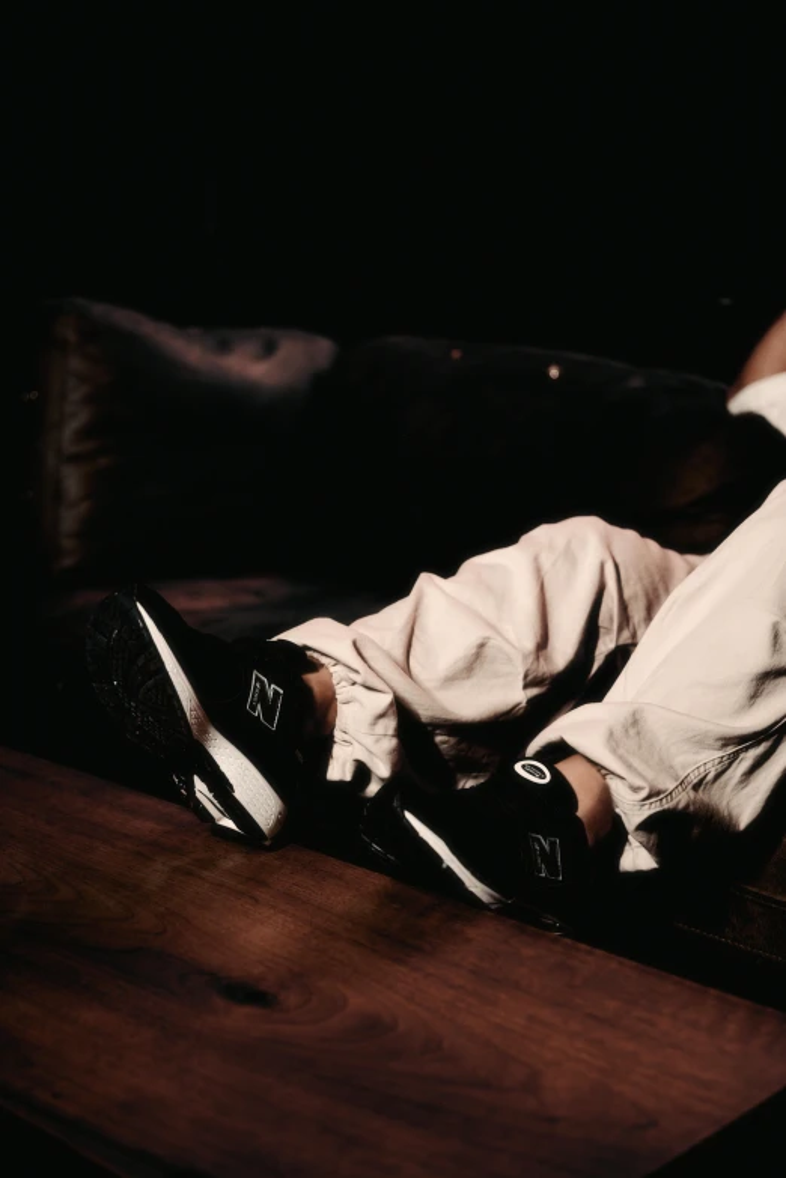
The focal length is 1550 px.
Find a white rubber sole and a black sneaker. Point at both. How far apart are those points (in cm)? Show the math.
White rubber sole: at (222, 749), depth ≈ 136.9 cm
Black sneaker: at (207, 709), depth ≈ 136.8 cm
Offset in the image plane ≈ 3.8 cm
Depth offset = 136.9 - 136.8 = 0.1 cm
Straight-line distance = √(offset in the image plane² + depth offset²) = √(3.8² + 0.1²) = 3.8 cm
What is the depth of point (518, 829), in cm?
129.6
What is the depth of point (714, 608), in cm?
140.4
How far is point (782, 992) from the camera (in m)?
1.40
